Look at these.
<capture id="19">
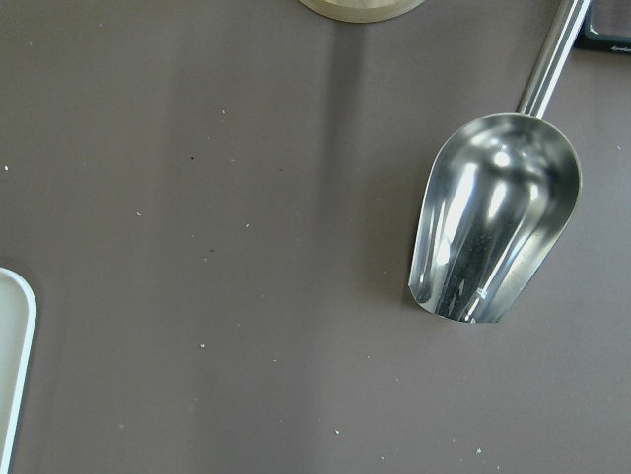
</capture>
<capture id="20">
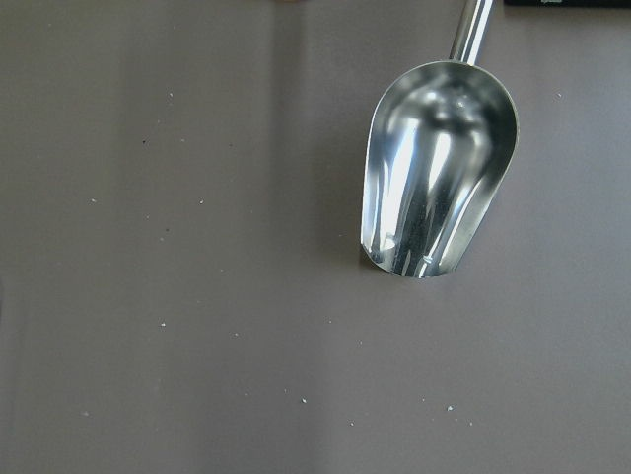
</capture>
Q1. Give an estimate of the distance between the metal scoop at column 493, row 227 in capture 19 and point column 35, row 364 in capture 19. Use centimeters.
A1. Approximately 35.5 centimeters.

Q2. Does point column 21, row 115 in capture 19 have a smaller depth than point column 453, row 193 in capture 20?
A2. No.

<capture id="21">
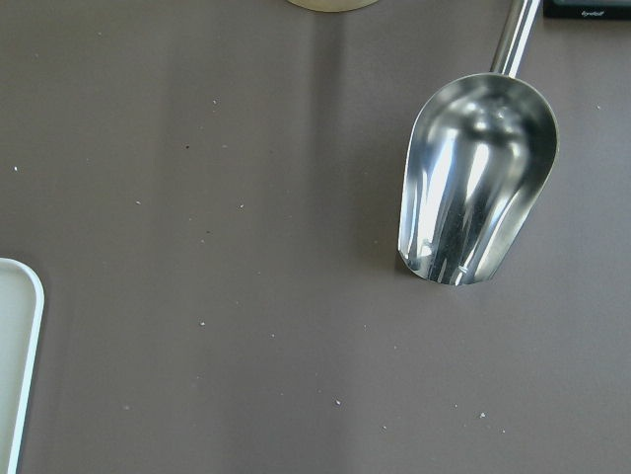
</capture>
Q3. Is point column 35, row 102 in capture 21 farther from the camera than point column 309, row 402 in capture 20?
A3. Yes.

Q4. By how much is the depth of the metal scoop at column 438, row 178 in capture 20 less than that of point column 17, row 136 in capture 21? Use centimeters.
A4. 7.2 centimeters.

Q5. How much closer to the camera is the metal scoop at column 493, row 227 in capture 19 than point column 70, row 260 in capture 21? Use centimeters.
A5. 5.3 centimeters.

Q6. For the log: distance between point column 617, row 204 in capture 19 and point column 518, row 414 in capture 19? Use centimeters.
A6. Approximately 17.0 centimeters.

